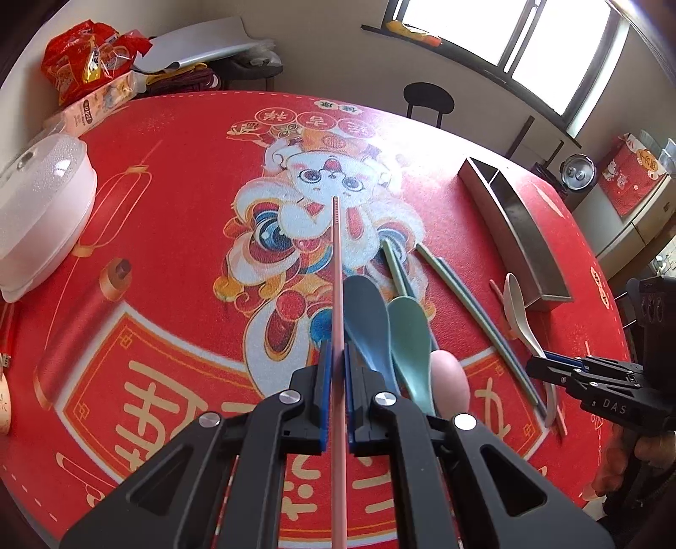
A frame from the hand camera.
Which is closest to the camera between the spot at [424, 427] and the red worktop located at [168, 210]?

spot at [424, 427]

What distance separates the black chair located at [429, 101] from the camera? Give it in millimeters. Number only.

810

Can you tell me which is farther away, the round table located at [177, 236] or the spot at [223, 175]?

spot at [223, 175]

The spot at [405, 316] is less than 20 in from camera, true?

Yes.

